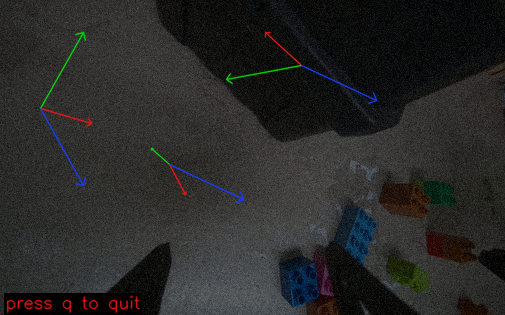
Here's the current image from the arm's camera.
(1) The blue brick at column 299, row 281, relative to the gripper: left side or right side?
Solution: Right, I think.
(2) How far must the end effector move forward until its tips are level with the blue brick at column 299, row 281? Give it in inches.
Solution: It's 1.6 inches.
